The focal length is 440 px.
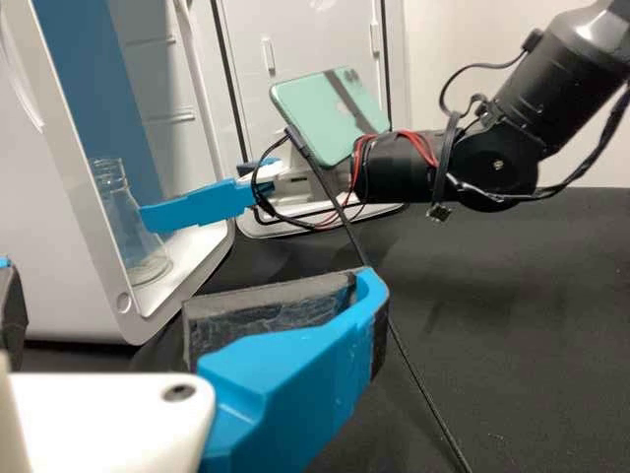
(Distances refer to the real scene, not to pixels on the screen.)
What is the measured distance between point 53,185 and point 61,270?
8.0 cm

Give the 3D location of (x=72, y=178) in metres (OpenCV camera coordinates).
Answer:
(-0.192, -0.047, 0.355)

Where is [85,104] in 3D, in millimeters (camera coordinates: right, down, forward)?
(-252, -148, 495)

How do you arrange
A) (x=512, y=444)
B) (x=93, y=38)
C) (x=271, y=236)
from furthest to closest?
1. (x=271, y=236)
2. (x=93, y=38)
3. (x=512, y=444)

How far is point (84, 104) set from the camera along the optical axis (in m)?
0.493

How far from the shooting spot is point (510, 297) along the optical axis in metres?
0.426

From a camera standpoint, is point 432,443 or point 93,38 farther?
point 93,38

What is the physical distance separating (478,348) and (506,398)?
5.6 cm

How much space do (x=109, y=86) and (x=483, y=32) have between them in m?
0.530

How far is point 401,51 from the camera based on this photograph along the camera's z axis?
0.592 m

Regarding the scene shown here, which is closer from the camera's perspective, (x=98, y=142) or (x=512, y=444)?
(x=512, y=444)

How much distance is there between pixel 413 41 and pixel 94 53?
0.464 m

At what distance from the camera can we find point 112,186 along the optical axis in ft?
1.533

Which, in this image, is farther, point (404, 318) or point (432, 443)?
point (404, 318)

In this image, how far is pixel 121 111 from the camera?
1.775 ft

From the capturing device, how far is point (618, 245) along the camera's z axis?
1.601 ft

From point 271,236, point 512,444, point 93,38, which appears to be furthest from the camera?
point 271,236

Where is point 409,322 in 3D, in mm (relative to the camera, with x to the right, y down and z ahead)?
(90, 79, 411)

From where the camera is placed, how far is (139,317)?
0.428 meters

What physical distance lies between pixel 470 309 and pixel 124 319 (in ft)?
1.055

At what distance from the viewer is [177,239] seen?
0.615m

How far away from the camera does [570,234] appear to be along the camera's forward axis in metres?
0.527
